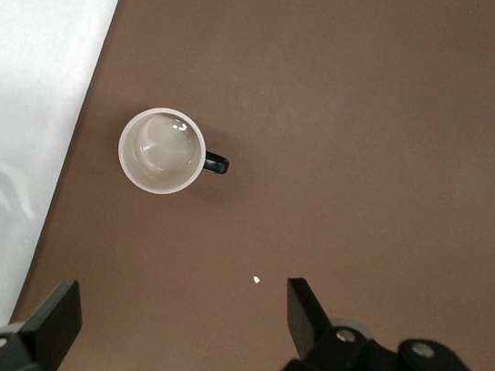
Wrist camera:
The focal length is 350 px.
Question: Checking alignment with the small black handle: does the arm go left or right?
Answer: right

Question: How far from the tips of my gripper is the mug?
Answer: 12.1 inches

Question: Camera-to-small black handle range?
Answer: 15.8 inches

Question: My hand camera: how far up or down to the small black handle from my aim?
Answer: up: 0.9 inches

